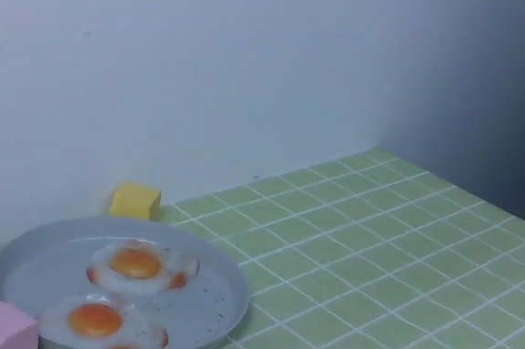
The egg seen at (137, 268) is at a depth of twenty-seven inches.
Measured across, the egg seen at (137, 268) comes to three inches.
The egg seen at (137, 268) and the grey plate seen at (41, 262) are three inches apart.
